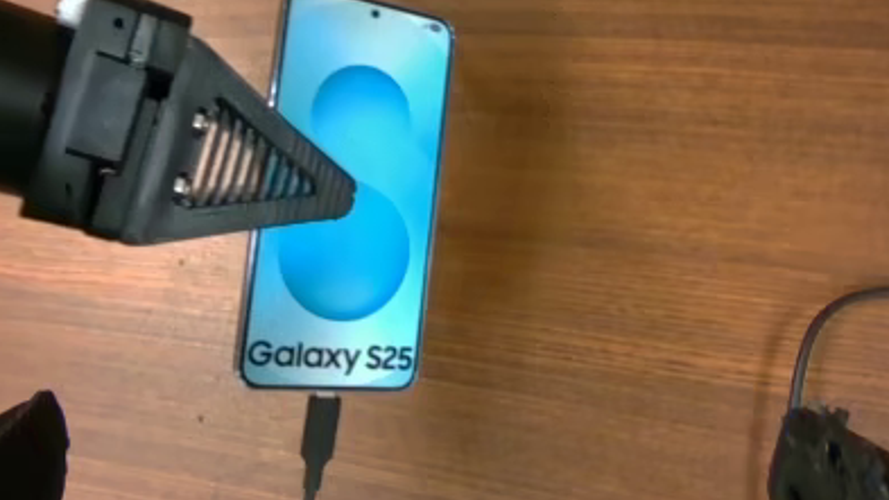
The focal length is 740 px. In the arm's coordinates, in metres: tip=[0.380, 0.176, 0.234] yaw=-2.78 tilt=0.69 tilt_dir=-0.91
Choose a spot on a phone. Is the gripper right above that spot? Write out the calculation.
Phone: pixel (333, 295)
Where the gripper would land: (551, 372)
Error right in the image: about -0.068 m
Error up in the image: about 0.029 m
Image right, in the arm's axes = (cos(yaw), sin(yaw)) = (cos(-2.78), sin(-2.78)) = (-0.935, -0.354)
Image up, in the arm's axes = (-sin(yaw), cos(yaw)) = (0.354, -0.935)
Move = error right * image right + error up * image up = -0.068 * (-0.935, -0.354) + 0.029 * (0.354, -0.935) = (0.074, -0.003) m
New position = tip + move = (0.380, 0.176) + (0.074, -0.003) = (0.454, 0.173) m
Length of the move = sqrt(0.074^2 + (-0.003)^2) = 0.074 m
Lined up (within 0.02 m)? 0.074 >= 0.02, so no
